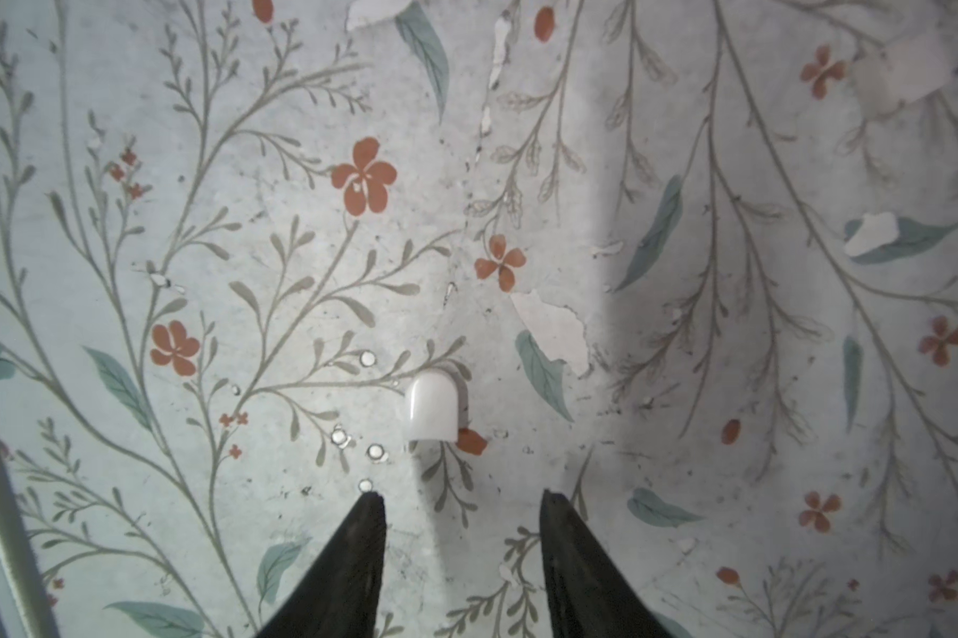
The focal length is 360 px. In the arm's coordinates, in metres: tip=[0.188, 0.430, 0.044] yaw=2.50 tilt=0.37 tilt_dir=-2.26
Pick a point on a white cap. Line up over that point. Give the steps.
White cap: pixel (435, 409)
Where the gripper would land: (463, 471)
Offset right in the image ≈ -0.010 m
Offset up in the image ≈ 0.021 m
Image right, in the arm's axes = (cos(yaw), sin(yaw)) = (cos(2.50), sin(2.50)) = (-0.801, 0.598)
Image up, in the arm's axes = (-sin(yaw), cos(yaw)) = (-0.598, -0.801)
Move = offset right · image right + offset up · image up = -0.010 · (-0.801, 0.598) + 0.021 · (-0.598, -0.801) = (-0.005, -0.023) m
New position = tip + move = (0.188, 0.430) + (-0.005, -0.023) = (0.183, 0.407) m
Length of the move = √((-0.005)² + (-0.023)²) = 0.024 m
Lined up before moving (within 0.02 m)? 0.024 ≥ 0.02, so no
